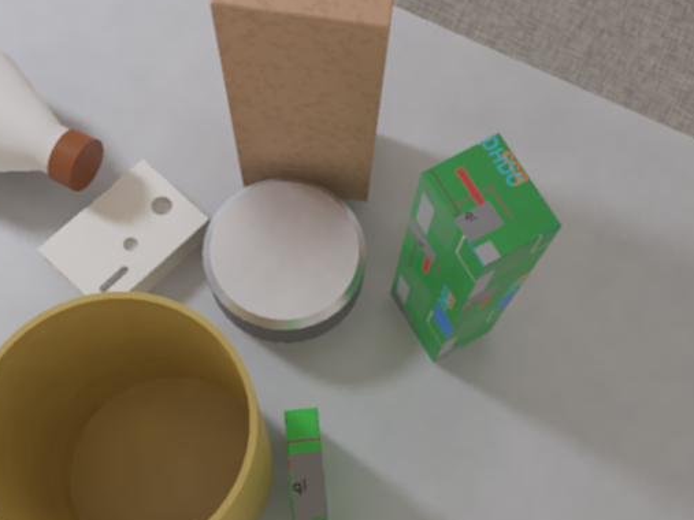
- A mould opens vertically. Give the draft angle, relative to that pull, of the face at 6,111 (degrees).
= 63
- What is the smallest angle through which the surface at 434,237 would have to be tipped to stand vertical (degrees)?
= 0
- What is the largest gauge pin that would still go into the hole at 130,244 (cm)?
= 0.8
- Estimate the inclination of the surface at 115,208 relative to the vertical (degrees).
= 90
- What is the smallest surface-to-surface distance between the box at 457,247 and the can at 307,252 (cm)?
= 1.6
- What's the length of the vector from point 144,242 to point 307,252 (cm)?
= 8.9
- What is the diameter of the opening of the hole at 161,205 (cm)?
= 1.1
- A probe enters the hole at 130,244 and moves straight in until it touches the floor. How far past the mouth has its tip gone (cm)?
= 0.4
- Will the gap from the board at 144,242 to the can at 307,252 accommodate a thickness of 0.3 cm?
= Yes
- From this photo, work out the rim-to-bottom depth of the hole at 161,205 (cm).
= 0.7
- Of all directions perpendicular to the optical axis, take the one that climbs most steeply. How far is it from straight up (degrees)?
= 69
